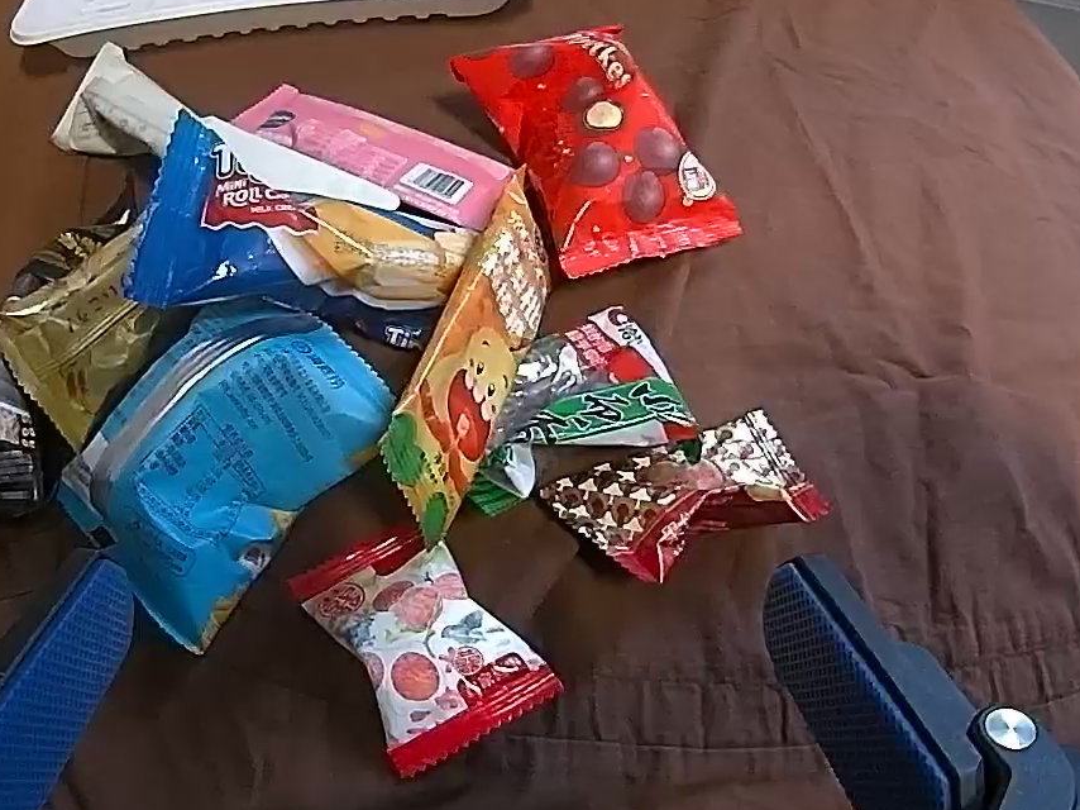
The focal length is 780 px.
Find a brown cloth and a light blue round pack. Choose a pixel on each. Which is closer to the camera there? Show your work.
Brown cloth: at (914, 238), depth ≈ 34.5 cm
Light blue round pack: at (219, 447), depth ≈ 23.9 cm
Depths: 23.9 < 34.5
Answer: light blue round pack
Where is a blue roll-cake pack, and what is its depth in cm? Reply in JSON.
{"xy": [232, 219], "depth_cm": 24.8}
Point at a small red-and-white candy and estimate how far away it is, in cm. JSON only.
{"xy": [428, 649], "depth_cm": 22.0}
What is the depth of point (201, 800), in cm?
20.3
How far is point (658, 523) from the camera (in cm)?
23.9
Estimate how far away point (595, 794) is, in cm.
20.6
